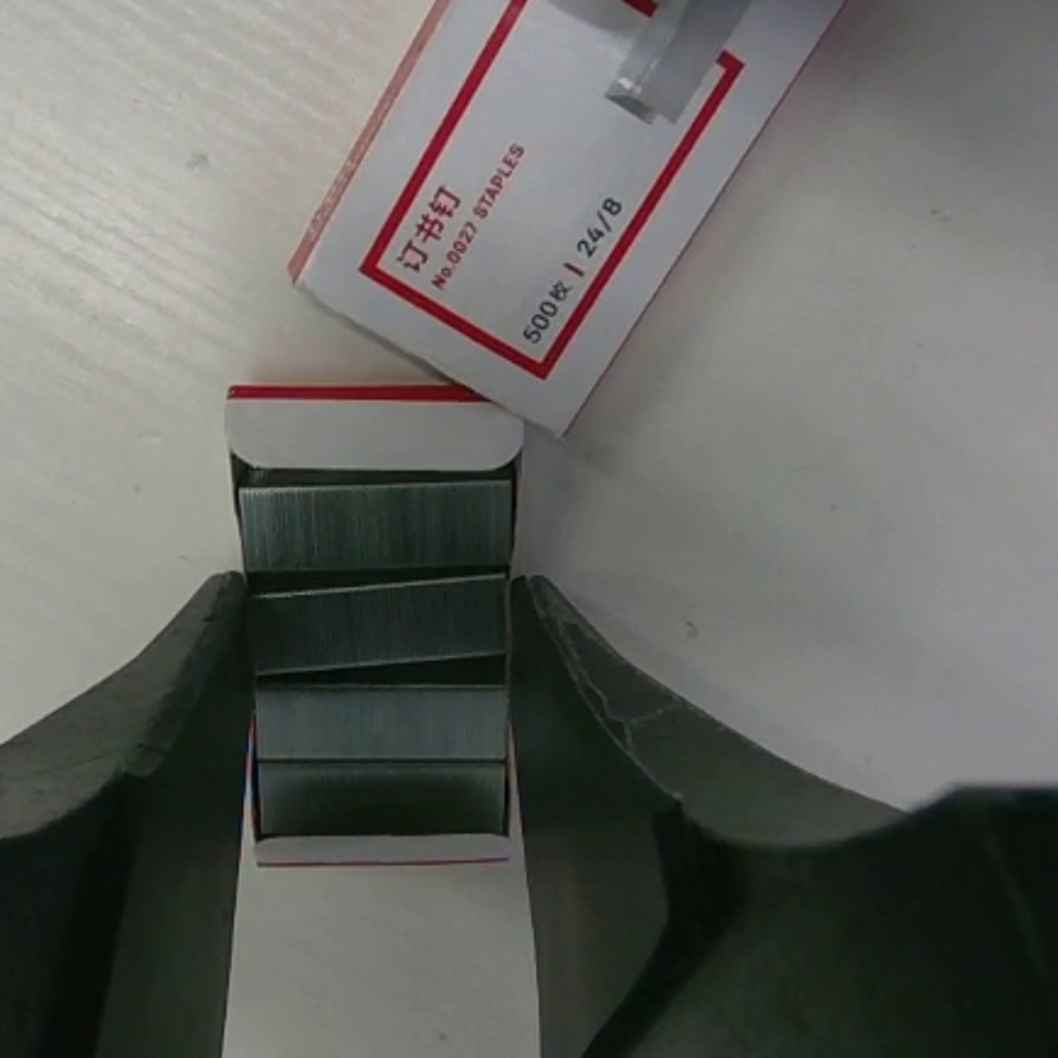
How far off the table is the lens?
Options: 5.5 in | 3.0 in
5.5 in

